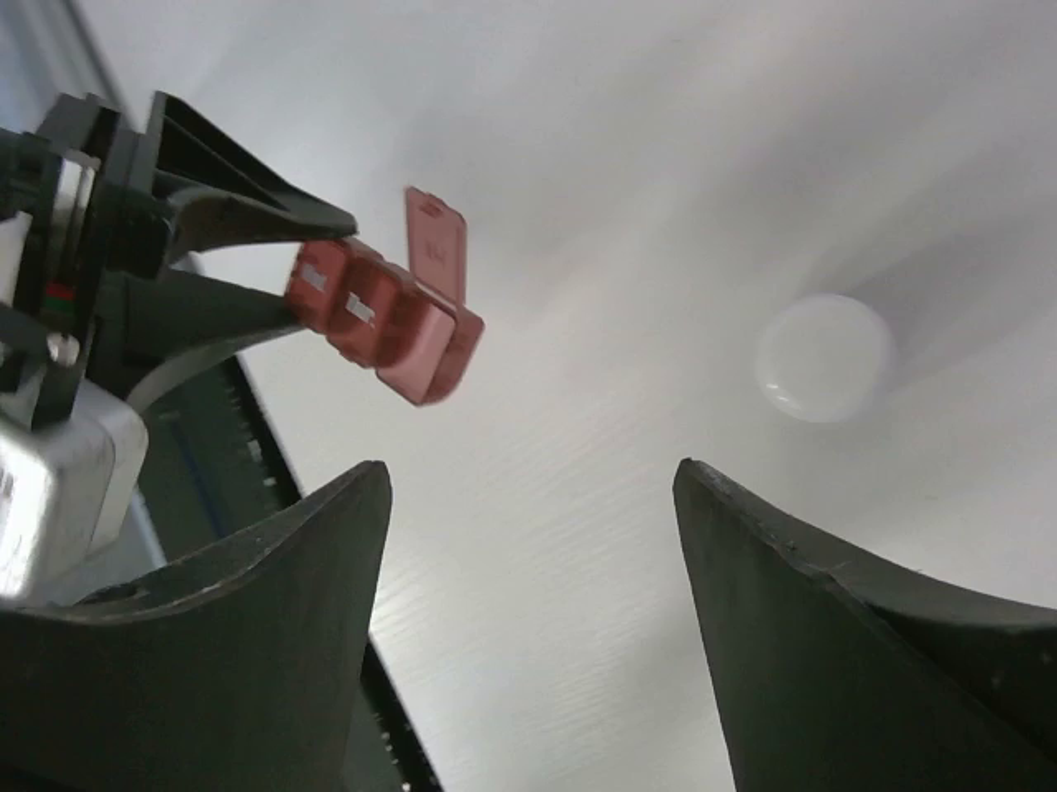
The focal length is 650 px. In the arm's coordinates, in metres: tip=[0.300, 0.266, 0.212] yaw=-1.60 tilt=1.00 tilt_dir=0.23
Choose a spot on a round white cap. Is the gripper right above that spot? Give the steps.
Round white cap: at (824, 357)
Where the gripper would land: (679, 453)
Error right in the picture ≈ 0.067 m
Error up in the picture ≈ 0.036 m
Picture right, in the arm's axes = (cos(yaw), sin(yaw)) = (cos(-1.60), sin(-1.60)) = (-0.029, -1.000)
Picture up, in the arm's axes = (-sin(yaw), cos(yaw)) = (1.000, -0.029)
Move = error right × picture right + error up × picture up = 0.067 × (-0.029, -1.000) + 0.036 × (1.000, -0.029) = (0.034, -0.068) m
Goal = tip + move = (0.300, 0.266) + (0.034, -0.068) = (0.334, 0.198) m
Distance to move = √(0.034² + (-0.068)²) = 0.076 m
Lined up (within 0.02 m)? 0.076 ≥ 0.02, so no
